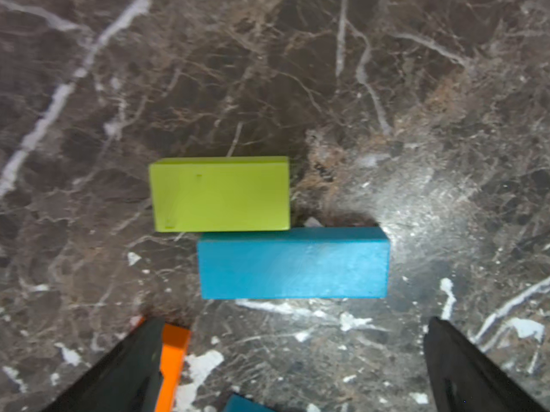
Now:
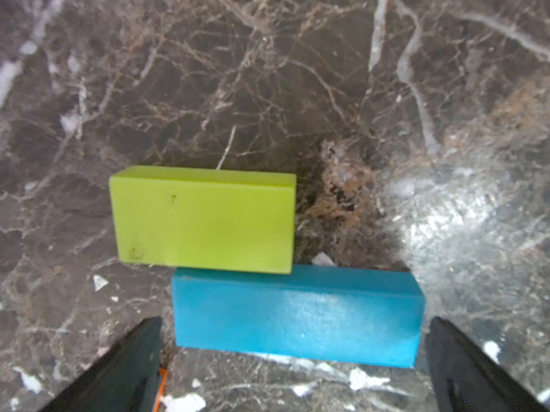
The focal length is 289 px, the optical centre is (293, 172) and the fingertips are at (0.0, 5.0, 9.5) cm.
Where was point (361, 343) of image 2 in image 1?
[346, 283]
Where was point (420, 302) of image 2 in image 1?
[388, 246]
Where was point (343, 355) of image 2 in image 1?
[333, 294]
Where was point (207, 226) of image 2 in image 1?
[225, 197]
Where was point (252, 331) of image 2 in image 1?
[262, 280]
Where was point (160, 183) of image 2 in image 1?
[188, 166]
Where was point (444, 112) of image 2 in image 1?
[392, 103]
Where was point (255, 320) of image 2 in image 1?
[263, 270]
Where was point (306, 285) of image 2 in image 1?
[301, 238]
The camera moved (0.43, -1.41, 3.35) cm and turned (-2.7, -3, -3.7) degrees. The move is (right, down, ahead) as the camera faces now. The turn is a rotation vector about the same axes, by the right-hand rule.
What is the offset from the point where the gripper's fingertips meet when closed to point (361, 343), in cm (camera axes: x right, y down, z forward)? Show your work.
Same point in image 1: (346, 283)
Lens distortion: small
With the camera's turn undone = (346, 283) rotated by (2.7, 3, 3.7) degrees = (354, 272)
Disparity in y = 272 - 343 = -71 px
Pixels from centre = 272 - 172 = 100 px
Depth = (focal length × move down - pixels from centre × move ahead) / disparity = (289 × (-1.41) - 100 × 3.35) / (-71) = (-407.49 - 335) / (-71) = -742.49 / (-71) = 10.5 cm
Right of the camera ≈ 2.5 cm
Down from the camera ≈ 5.8 cm
Offset = (right, down, depth) - fingertips = (2.5, 5.8, 10.5) - (0.0, 5.0, 9.5) = (2.5, 0.8, 1.0) cm
Would closing now pinch that exact spot? maybe
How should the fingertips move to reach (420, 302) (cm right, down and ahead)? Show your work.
Same point in image 1: (388, 246)
Lens distortion: small
With the camera's turn undone = (388, 246) rotated by (2.7, 3, 3.7) degrees = (399, 239)
Disparity in y = 239 - 302 = -63 px
Pixels from centre = 239 - 172 = 67 px
Depth = (focal length × move down - pixels from centre × move ahead) / disparity = (289 × (-1.41) - 67 × 3.35) / (-63) = (-407.49 - 224.45) / (-63) = -631.94 / (-63) = 10.0 cm
Right of the camera ≈ 4.4 cm
Down from the camera ≈ 4.2 cm
Offset = (right, down, depth) - fingertips = (4.4, 4.2, 10.0) - (0.0, 5.0, 9.5) = (4.4, -0.8, 0.5) cm
Would closing now pinch that exact spot? maybe
